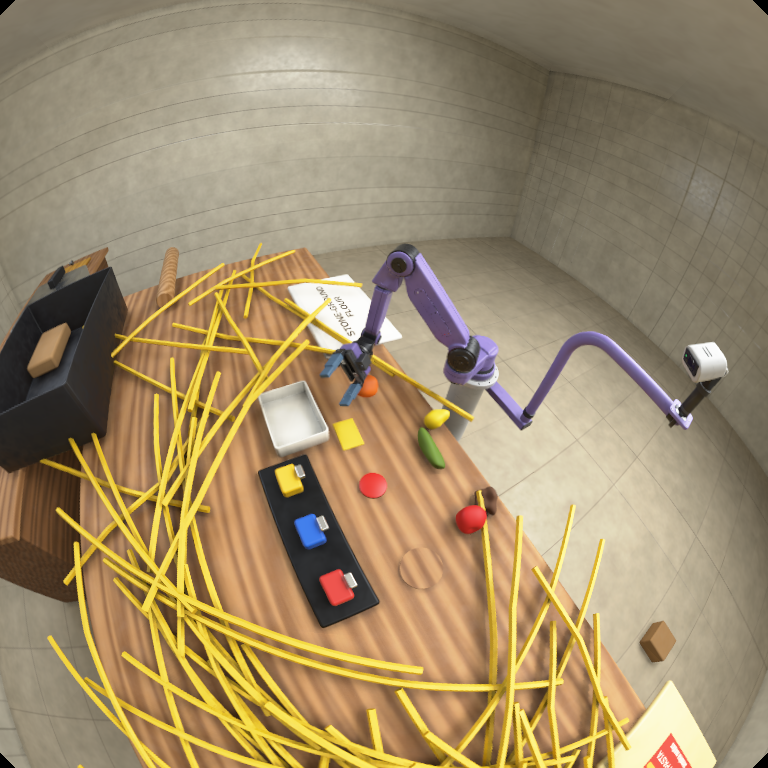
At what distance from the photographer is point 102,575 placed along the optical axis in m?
0.485

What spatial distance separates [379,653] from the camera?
502mm

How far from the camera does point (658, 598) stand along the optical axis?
3.905 feet

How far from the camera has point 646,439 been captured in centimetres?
209.4

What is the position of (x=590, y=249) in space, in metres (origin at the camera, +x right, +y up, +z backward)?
(2.967, 1.933, -3.668)

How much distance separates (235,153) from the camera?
7.644 ft

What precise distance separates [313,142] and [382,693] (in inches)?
153.02

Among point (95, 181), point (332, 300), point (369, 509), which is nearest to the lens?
point (369, 509)

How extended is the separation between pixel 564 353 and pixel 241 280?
1.411 metres

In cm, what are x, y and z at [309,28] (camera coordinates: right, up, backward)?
(-70.6, 336.9, -161.7)

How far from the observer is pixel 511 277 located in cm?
372.8

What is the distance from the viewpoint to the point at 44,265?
181.3cm

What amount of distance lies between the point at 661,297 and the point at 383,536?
175.23 inches

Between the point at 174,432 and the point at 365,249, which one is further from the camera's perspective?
the point at 365,249

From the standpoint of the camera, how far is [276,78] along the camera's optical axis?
6.325 feet

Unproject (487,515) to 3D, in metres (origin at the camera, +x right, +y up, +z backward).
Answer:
(0.264, -0.335, -0.743)

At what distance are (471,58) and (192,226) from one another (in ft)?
12.645

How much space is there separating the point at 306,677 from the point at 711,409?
464.6cm

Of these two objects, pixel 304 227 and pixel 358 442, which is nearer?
pixel 358 442

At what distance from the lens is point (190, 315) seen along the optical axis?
119.9 centimetres

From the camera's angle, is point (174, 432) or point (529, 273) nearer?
point (174, 432)

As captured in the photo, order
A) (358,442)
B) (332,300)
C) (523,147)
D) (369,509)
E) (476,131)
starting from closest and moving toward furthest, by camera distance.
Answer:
(369,509), (358,442), (332,300), (476,131), (523,147)

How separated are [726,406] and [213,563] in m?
4.985
